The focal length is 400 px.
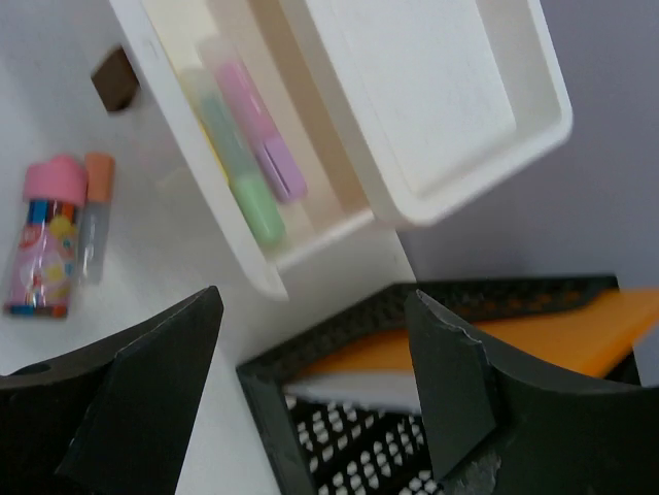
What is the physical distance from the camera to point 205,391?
41.0 cm

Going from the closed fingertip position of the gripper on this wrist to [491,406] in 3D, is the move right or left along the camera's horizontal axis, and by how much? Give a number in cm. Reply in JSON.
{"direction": "right", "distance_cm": 3.6}

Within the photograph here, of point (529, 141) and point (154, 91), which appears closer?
point (154, 91)

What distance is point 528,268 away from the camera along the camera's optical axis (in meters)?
0.476

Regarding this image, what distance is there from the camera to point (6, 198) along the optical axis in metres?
0.329

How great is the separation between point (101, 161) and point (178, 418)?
12.79 inches

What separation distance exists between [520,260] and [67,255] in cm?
46.5

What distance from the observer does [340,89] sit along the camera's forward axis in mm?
226

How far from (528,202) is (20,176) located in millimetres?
489

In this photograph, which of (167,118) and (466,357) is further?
(167,118)

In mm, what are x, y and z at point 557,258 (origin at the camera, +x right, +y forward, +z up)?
(253, 445, -5)

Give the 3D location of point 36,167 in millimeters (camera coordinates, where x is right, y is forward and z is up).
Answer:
(-234, 319, 69)

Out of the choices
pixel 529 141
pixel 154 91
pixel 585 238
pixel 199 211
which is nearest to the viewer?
pixel 154 91

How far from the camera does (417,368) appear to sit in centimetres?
13.3

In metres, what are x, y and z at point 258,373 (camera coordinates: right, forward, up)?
(-0.070, 0.396, -0.118)

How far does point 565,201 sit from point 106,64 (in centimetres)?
41.4

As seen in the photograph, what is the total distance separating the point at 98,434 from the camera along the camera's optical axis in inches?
2.79

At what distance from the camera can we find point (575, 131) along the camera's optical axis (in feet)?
1.227

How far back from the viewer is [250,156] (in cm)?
28.4

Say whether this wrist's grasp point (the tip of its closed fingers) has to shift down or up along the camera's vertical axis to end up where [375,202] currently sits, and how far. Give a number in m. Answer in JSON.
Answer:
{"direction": "up", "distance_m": 0.048}

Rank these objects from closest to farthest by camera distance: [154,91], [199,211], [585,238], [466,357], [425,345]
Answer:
[466,357]
[425,345]
[154,91]
[199,211]
[585,238]

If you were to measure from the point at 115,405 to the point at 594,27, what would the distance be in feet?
1.379

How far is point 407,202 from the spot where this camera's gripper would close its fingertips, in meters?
0.119

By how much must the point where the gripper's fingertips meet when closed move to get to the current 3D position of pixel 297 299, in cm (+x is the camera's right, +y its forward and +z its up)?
(-3.3, 33.4, -3.8)

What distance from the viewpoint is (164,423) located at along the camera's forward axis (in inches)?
3.88

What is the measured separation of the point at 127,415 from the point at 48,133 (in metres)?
0.366

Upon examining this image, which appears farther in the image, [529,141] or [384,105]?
[529,141]
